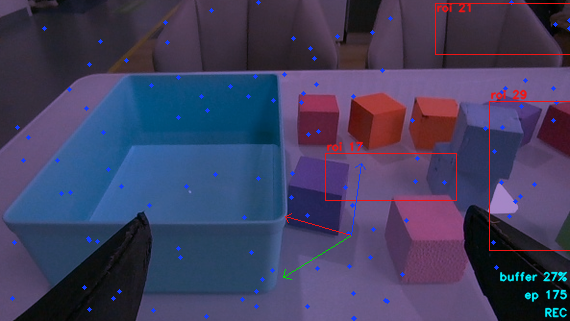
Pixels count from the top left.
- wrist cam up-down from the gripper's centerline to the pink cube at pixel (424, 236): Down 7.4 inches.
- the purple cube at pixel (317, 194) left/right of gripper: Right.
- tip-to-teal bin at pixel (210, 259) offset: Left 2.1 inches; down 7.7 inches; forward 6.1 inches.
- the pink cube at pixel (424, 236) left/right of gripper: Right.
